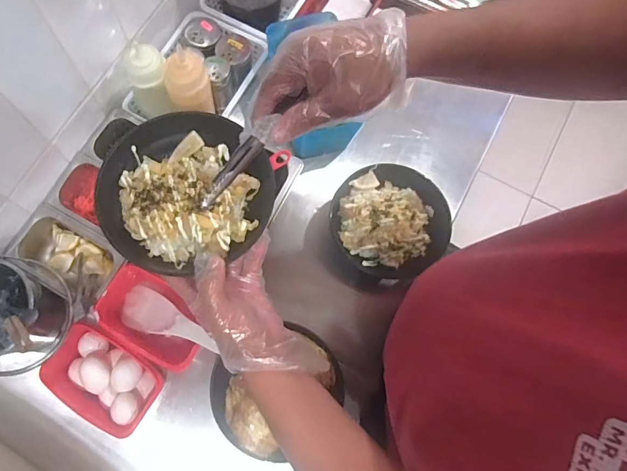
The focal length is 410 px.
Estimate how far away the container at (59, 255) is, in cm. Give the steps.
Edge pixels: (26, 226), (105, 287)
Real size ~ 16.0 cm
Apparent size = sqrt((105 - 26)**2 + (287 - 226)**2) = 100 px
Distance from the camera = focal length * real size / apparent size = 410 * 16.0 / 100 = 65.6 cm
